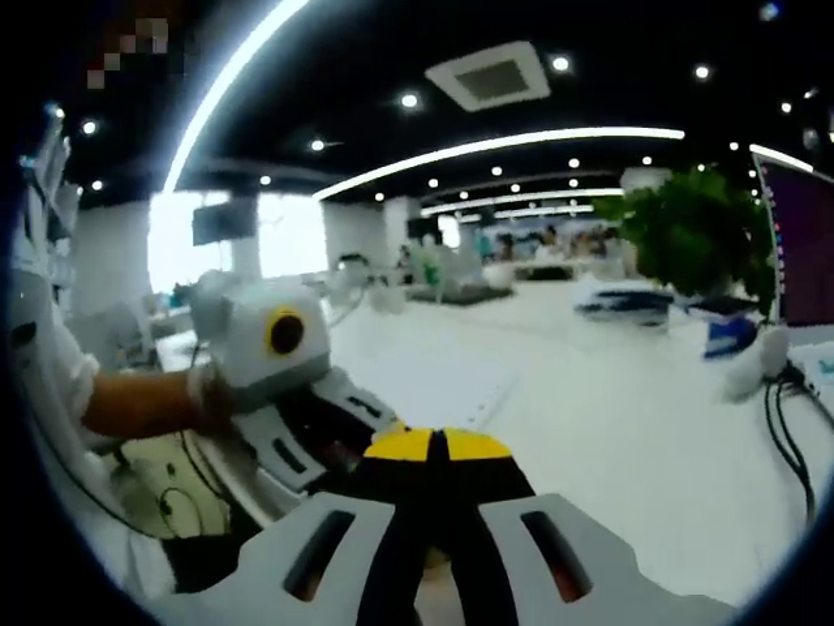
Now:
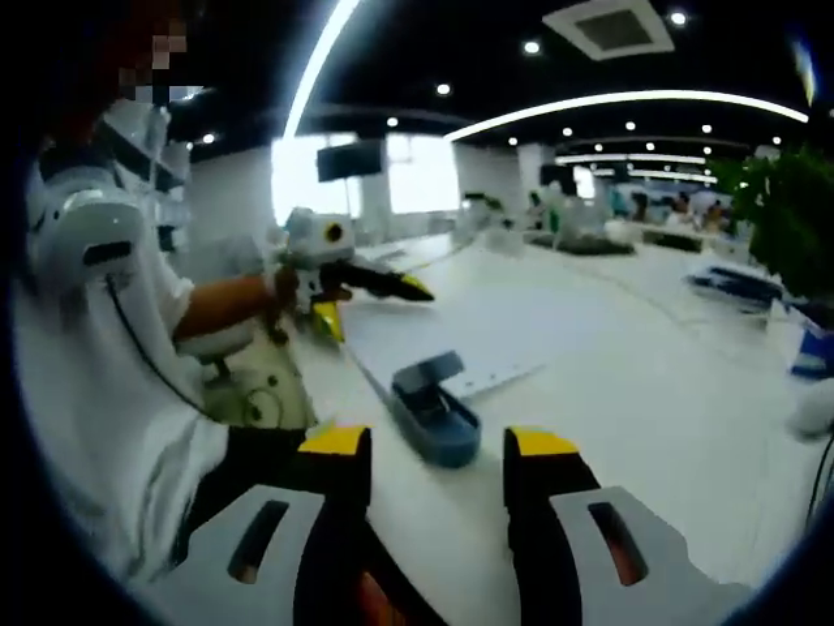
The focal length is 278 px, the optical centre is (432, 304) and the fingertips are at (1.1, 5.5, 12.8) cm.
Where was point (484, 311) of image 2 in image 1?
[398, 376]
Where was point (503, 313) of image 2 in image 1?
[420, 376]
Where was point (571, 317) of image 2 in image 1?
[487, 368]
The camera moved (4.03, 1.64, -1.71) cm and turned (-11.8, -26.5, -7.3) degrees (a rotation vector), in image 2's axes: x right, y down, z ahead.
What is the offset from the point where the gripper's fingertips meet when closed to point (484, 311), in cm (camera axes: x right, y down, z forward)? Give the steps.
Match in image 1: (398, 376)
Lens distortion: small
With the camera's turn undone = (398, 376) rotated by (11.8, 26.5, 7.3) degrees = (524, 322)
Disparity in x = 524 − 484 = 40 px
Pixels from centre = 524 − 432 = 92 px
Depth = (focal length × move right − pixels from centre × move ahead) / disparity = (278 × 4.03 − 92 × (-1.71)) / 40 = (1120.34 − (-157.32)) / 40 = 1277.66 / 40 = 31.9 cm
Right of the camera = (x − centre x) × depth / focal length = (484 − 432) × 31.9 / 278 = 6.0 cm
Down from the camera = (y − centre y) × depth / focal length = (311 − 304) × 31.9 / 278 = 0.8 cm
From the fingertips = (right, down, depth) − fingertips = (6.0, 0.8, 31.9) − (1.1, 5.5, 12.8) = (4.9, -4.7, 19.1) cm
Between the fingers? no
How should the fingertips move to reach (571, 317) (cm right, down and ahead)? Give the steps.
Match in image 1: (487, 368)
Lens distortion: too large to triangulate
Depth ≈ 28.2 cm
Right of the camera ≈ 15.5 cm
Down from the camera ≈ 1.5 cm
From the fingertips = (right, down, depth) − fingertips = (15.5, 1.5, 28.2) − (1.1, 5.5, 12.8) = (14.4, -4.0, 15.4) cm
Between the fingers? no
